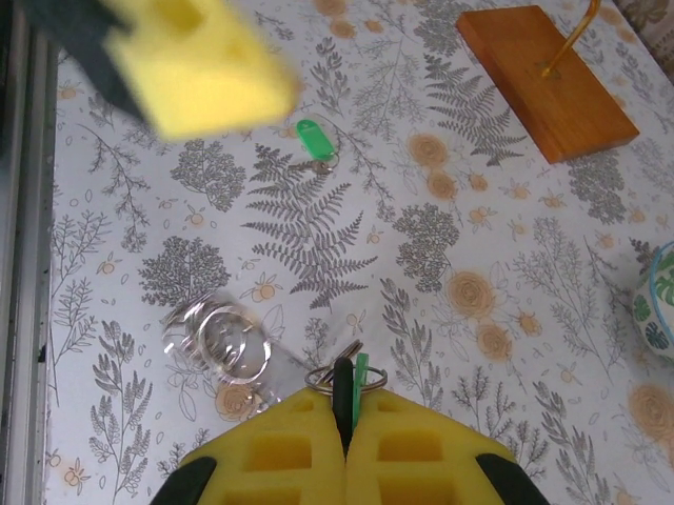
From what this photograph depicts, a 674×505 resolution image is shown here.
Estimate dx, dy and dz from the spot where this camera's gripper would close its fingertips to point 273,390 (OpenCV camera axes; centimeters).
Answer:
(-4.7, 5.9, 18.6)

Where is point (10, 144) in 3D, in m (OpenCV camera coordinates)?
(-0.258, -0.084, 0.318)

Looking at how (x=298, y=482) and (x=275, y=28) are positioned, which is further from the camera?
(x=275, y=28)

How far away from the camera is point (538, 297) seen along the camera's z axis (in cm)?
35.2

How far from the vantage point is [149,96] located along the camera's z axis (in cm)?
9.1

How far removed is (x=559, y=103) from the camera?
0.44 meters

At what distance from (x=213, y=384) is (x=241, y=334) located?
0.126 feet

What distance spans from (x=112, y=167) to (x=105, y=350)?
0.15 m

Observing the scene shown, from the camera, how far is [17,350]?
0.27 meters

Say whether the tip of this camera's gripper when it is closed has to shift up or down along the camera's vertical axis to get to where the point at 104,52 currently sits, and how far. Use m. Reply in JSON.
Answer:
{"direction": "up", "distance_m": 0.078}

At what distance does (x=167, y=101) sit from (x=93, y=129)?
11.93 inches

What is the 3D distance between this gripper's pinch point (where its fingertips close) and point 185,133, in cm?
7.8

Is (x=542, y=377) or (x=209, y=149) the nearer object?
(x=542, y=377)

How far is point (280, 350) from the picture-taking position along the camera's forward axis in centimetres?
29.2

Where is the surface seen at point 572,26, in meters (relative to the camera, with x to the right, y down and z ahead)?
(0.309, -0.300, 0.541)

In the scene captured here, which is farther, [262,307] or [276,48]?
[276,48]

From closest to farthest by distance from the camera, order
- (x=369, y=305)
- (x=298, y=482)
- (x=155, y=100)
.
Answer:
1. (x=298, y=482)
2. (x=155, y=100)
3. (x=369, y=305)

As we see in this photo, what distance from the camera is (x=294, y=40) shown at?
42.8 cm

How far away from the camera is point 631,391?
1.084ft

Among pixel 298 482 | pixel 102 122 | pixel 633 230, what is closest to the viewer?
pixel 298 482

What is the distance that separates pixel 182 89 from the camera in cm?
9.1

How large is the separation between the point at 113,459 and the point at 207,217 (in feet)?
0.57

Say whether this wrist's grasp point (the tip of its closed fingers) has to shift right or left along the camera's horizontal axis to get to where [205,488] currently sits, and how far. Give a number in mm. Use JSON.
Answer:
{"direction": "left", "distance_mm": 20}

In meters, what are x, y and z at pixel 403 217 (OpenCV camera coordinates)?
(0.056, -0.031, 0.360)

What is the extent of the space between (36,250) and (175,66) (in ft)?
0.92

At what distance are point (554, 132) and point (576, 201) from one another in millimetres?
75

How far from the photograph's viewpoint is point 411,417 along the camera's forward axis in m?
0.07
